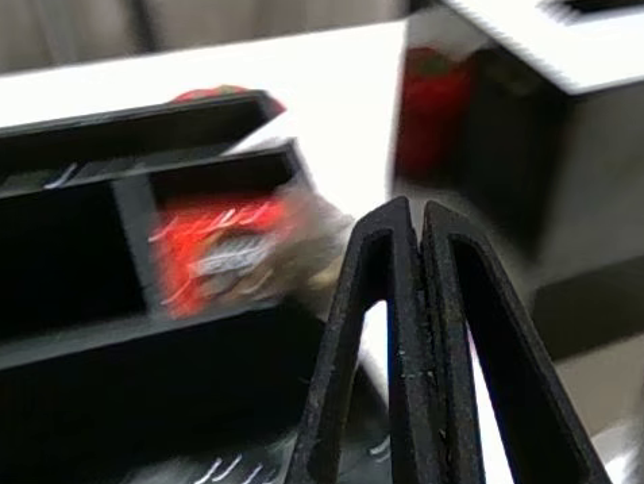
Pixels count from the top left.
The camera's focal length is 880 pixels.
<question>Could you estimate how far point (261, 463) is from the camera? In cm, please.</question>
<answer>35.6 cm</answer>
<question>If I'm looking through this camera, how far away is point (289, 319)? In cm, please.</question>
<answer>34.2 cm</answer>
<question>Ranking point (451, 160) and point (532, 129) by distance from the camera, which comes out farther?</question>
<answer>point (451, 160)</answer>
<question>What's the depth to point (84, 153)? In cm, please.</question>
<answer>40.6 cm</answer>
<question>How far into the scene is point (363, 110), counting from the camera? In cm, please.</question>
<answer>58.8 cm</answer>
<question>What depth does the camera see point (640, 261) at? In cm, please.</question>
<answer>40.1 cm</answer>
